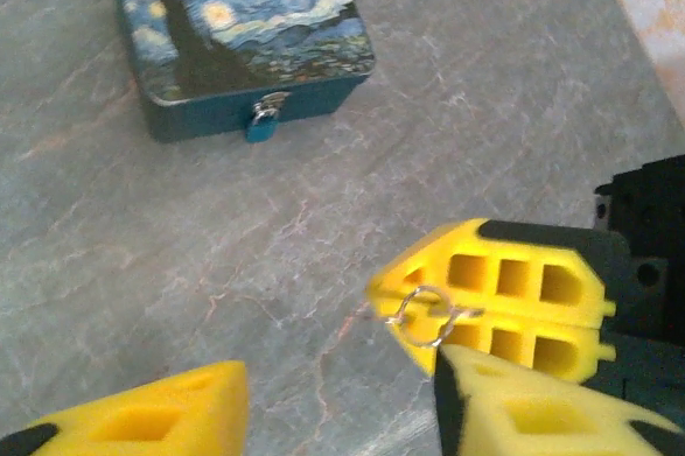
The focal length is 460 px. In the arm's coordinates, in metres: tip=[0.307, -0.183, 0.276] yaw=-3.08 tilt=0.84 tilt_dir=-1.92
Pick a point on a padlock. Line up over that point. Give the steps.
Padlock: at (263, 126)
Where the gripper would land: (192, 351)
Error right in the image ≈ 0.039 m
Error up in the image ≈ 0.171 m
Image right, in the arm's axes = (cos(yaw), sin(yaw)) = (cos(-3.08), sin(-3.08)) = (-0.998, -0.062)
Image up, in the arm's axes = (-sin(yaw), cos(yaw)) = (0.062, -0.998)
Move = error right · image right + error up · image up = 0.039 · (-0.998, -0.062) + 0.171 · (0.062, -0.998) = (-0.028, -0.173) m
Goal = tip + move = (0.307, -0.183) + (-0.028, -0.173) = (0.279, -0.356) m
Length of the move = √((-0.028)² + (-0.173)²) = 0.175 m
Already lined up (within 0.02 m)? 0.175 ≥ 0.02, so no
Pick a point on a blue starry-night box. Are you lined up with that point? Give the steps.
Blue starry-night box: at (239, 18)
Where the gripper would land: (192, 351)
Error right in the image ≈ 0.006 m
Error up in the image ≈ 0.226 m
Image right, in the arm's axes = (cos(yaw), sin(yaw)) = (cos(-3.08), sin(-3.08)) = (-0.998, -0.062)
Image up, in the arm's axes = (-sin(yaw), cos(yaw)) = (0.062, -0.998)
Move = error right · image right + error up · image up = 0.006 · (-0.998, -0.062) + 0.226 · (0.062, -0.998) = (0.008, -0.226) m
Goal = tip + move = (0.307, -0.183) + (0.008, -0.226) = (0.315, -0.409) m
Length of the move = √(0.008² + (-0.226)²) = 0.226 m
Lined up (within 0.02 m)? 0.226 ≥ 0.02, so no
